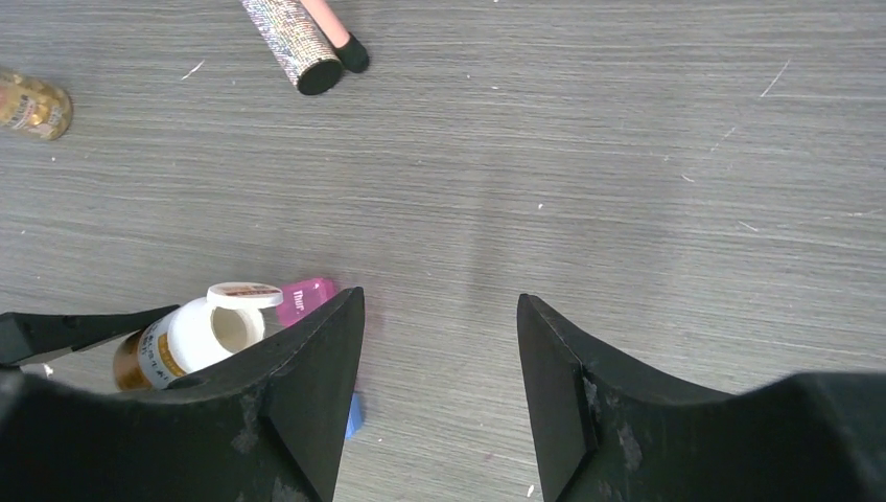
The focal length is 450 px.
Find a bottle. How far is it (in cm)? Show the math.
Position in the image: (35, 104)
Edges: (24, 133), (40, 80)
Size in pixels = √((40 - 24)² + (133 - 80)²) = 55 px
Real size ≈ 4.7 cm
Depth = focal length · real size / size in pixels = 450 · 4.7 / 55 = 38.5 cm
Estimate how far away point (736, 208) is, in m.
0.29
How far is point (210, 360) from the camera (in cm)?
25.3
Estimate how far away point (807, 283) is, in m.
0.28
